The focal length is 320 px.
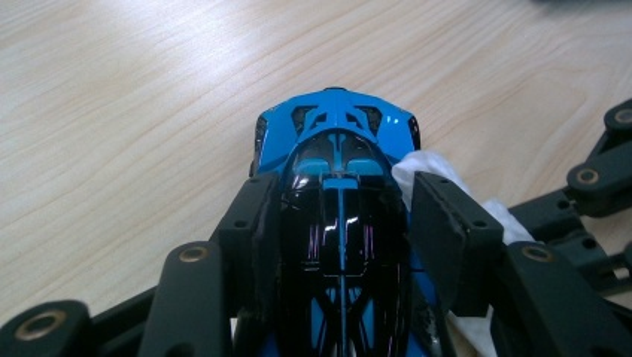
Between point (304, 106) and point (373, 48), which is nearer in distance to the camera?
point (304, 106)

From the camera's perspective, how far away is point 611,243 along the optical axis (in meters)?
0.132

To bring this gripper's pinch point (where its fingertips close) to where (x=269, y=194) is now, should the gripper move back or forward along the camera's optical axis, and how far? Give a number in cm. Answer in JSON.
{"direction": "back", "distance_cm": 2.9}

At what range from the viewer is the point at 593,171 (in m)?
0.099

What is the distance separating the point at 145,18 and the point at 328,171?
18.1cm

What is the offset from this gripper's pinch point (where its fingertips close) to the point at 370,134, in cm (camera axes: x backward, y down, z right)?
(-0.7, -2.4, 1.0)

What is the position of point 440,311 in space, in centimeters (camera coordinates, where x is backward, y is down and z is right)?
(-8.3, 3.4, 3.2)

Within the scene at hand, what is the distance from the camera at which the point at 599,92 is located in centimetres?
17.1

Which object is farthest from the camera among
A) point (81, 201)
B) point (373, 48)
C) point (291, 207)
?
point (373, 48)

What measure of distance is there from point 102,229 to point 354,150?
111 mm

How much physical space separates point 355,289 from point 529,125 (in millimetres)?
136

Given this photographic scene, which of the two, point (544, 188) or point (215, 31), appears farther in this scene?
point (215, 31)

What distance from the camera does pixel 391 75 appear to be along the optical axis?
178mm

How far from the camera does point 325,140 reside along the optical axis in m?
0.116

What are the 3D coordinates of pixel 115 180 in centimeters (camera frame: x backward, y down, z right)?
(-14.8, 0.1, -9.3)

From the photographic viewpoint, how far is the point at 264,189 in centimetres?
8.5

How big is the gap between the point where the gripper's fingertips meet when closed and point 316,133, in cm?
2.7

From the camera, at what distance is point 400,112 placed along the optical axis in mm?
130

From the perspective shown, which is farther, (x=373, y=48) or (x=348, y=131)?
(x=373, y=48)

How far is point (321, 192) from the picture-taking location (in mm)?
92

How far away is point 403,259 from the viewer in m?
0.089

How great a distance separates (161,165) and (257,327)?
101 millimetres

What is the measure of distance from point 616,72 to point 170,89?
0.803ft

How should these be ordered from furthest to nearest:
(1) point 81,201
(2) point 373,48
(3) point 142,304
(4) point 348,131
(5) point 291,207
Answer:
(2) point 373,48 → (1) point 81,201 → (4) point 348,131 → (5) point 291,207 → (3) point 142,304

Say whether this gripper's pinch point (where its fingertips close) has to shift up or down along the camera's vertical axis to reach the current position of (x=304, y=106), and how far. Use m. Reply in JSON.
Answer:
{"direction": "up", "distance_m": 0.038}

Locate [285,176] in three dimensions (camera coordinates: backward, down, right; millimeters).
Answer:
(-105, -1, -10)
